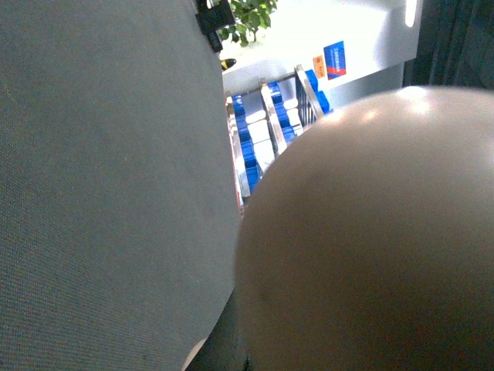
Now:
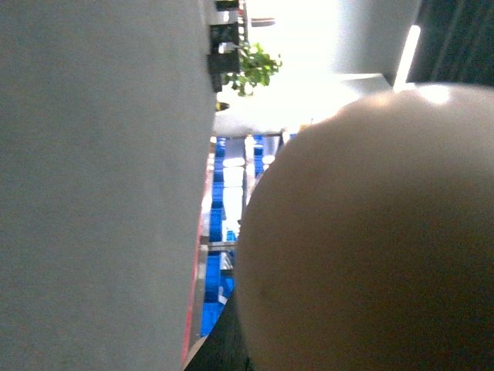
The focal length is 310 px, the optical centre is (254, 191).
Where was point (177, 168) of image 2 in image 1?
[198, 144]
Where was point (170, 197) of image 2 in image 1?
[199, 175]
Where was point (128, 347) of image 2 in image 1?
[199, 325]
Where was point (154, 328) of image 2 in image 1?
[219, 302]
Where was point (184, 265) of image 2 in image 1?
[231, 235]
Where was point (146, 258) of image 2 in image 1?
[192, 241]
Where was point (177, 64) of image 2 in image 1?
[166, 36]
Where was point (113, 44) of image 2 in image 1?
[92, 39]
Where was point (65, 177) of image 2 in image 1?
[87, 192]
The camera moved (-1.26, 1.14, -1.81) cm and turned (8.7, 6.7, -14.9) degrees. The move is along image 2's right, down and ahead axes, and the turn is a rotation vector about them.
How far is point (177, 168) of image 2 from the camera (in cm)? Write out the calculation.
In image 1: (198, 144)
Lens distortion: small
With the camera's turn undone = (198, 144) rotated by (-8.7, -6.7, 14.9) degrees = (169, 173)
Shift in x = 169 - 177 = -8 px, too small to triangulate
Depth ≈ 69.7 cm
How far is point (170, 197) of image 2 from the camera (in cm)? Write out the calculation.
In image 1: (199, 175)
Lens distortion: small
With the camera's turn undone = (199, 175) rotated by (-8.7, -6.7, 14.9) degrees = (161, 203)
Shift in x = 161 - 170 = -9 px, too small to triangulate
Depth ≈ 62.9 cm
